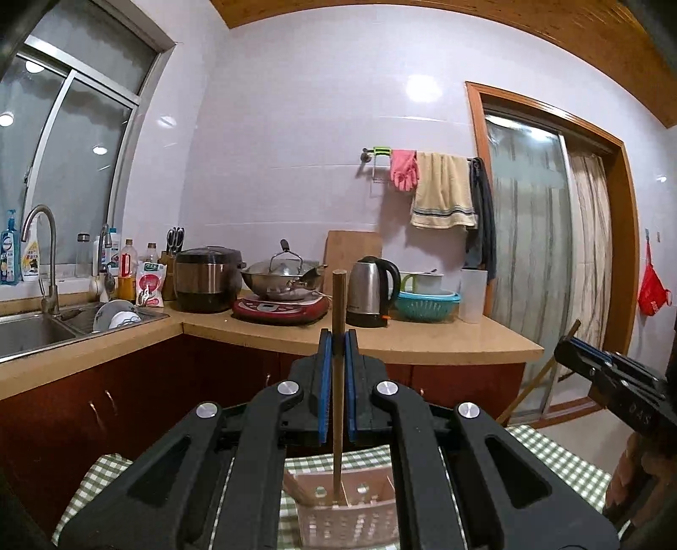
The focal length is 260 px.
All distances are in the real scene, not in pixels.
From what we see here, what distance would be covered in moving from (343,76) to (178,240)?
1245 millimetres

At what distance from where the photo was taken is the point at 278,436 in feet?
0.203

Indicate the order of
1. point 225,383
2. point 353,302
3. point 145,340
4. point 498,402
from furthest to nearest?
point 353,302
point 225,383
point 498,402
point 145,340

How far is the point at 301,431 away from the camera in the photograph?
0.064m

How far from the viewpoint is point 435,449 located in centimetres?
5.1

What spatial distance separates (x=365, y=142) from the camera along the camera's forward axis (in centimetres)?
119.0

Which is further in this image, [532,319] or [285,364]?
[532,319]

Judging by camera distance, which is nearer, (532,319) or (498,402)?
(498,402)

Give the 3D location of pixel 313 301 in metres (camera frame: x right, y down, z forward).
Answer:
(-0.092, 0.101, 0.955)

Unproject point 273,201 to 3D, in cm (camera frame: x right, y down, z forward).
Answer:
(-33.0, -36.6, 126.7)

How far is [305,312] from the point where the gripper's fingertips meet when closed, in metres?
0.723

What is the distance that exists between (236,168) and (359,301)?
3.361 ft

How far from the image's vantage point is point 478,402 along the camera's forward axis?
2.033 feet

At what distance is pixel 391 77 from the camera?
3.786 feet

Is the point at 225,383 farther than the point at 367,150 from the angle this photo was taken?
No

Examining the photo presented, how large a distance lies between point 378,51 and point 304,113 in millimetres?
647

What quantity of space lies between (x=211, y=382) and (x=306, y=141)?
46.62 inches

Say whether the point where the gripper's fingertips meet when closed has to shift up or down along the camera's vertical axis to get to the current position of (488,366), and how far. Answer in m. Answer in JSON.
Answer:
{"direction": "down", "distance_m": 0.224}

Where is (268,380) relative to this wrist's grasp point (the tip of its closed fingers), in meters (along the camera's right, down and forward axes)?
(-0.207, 0.279, 0.570)

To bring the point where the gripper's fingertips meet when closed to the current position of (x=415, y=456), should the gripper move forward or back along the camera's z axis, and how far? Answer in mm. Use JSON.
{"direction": "back", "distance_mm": 81}

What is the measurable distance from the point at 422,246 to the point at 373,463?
0.957m

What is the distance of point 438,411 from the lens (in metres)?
0.070

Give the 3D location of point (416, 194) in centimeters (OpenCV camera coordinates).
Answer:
(34.4, -35.0, 108.3)

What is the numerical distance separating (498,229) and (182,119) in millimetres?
2076

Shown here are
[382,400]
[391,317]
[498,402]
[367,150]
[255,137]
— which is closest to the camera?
[382,400]

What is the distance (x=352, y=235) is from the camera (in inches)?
47.08

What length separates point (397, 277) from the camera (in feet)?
2.678
